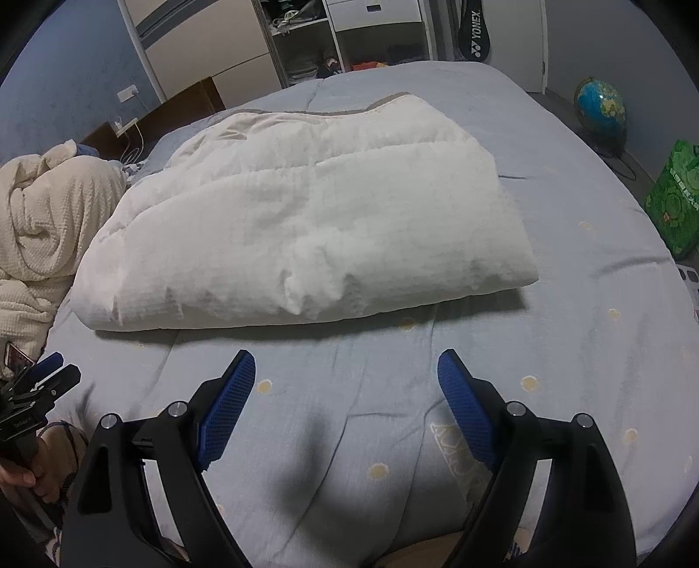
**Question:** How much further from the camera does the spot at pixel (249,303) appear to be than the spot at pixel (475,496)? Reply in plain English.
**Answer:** Roughly 7.5 centimeters farther from the camera.

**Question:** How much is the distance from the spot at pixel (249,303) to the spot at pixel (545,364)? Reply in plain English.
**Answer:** Straight line: 23.2 centimeters.

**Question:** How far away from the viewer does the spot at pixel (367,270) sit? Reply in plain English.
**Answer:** Depth: 18.3 centimeters.

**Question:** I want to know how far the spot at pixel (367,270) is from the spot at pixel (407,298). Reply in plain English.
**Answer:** Estimated: 3.5 centimeters.

